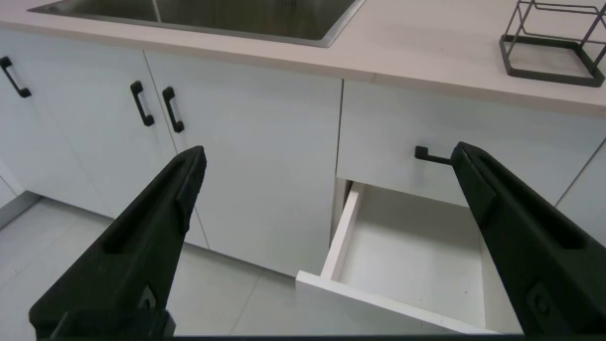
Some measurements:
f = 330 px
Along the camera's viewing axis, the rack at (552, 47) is 54 cm out.
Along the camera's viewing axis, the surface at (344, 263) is 69 cm out.
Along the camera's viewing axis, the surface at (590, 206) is 51 cm out.
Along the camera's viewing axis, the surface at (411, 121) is 52 cm out.
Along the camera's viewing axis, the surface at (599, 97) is 42 cm out.
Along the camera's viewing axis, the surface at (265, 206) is 77 cm out.
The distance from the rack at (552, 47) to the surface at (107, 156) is 100 cm.
